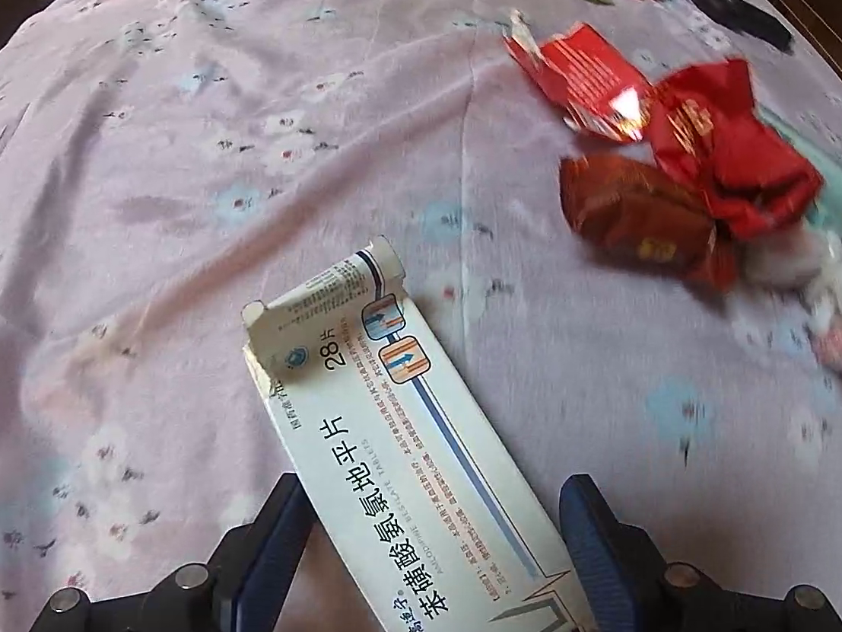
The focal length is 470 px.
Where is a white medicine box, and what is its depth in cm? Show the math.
Pixel: (410, 463)
Endpoints: (323, 526), (492, 426)
Size in pixels = sqrt((492 - 323)^2 + (526 - 426)^2) = 196 px
Actual size ≈ 5.5 cm
Distance = focal length * actual size / size in pixels = 470 * 5.5 / 196 = 13.2 cm
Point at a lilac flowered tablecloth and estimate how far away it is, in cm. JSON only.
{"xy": [135, 196], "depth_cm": 15.9}
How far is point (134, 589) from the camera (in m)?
0.106
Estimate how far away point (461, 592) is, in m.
0.115
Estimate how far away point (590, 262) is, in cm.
16.2
